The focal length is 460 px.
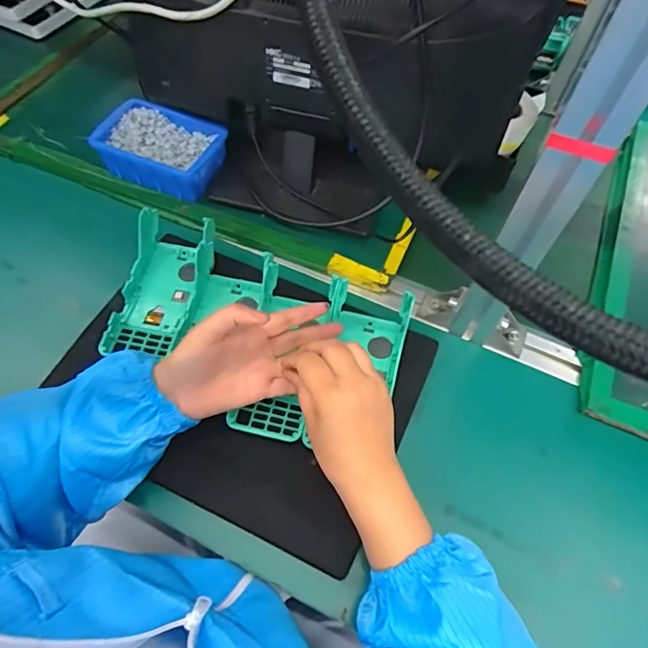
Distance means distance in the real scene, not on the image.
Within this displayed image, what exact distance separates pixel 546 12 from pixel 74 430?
538 millimetres

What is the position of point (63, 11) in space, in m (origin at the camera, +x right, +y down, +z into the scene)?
(-0.417, -0.501, 0.743)

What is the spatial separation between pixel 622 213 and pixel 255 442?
1.789 ft

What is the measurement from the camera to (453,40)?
17.19 inches

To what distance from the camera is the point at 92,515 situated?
1.331ft

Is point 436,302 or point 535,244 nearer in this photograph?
point 535,244

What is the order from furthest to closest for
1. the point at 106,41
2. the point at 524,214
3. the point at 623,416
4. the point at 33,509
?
the point at 106,41 > the point at 623,416 > the point at 33,509 > the point at 524,214

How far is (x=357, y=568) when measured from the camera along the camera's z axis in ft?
1.304

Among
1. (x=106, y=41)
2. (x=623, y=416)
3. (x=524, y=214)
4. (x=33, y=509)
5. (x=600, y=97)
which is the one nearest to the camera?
(x=600, y=97)

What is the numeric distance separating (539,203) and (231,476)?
1.143ft

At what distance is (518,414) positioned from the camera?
0.475m

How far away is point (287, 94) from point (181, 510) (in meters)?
0.442

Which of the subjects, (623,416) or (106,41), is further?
(106,41)

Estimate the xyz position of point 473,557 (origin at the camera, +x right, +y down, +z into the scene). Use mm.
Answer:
(113, 175, 349)

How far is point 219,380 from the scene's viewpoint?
1.337 feet

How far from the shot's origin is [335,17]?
0.443 metres

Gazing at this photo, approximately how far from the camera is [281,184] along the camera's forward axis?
1.918 feet

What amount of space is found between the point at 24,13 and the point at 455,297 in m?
0.809

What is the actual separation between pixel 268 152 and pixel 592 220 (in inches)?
17.46

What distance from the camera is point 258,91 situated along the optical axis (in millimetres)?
523

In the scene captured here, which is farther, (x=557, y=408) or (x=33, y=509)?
(x=557, y=408)

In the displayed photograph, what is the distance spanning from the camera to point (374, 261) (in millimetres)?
568

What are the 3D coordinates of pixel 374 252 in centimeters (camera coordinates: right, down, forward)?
(6.1, -8.7, 56.5)
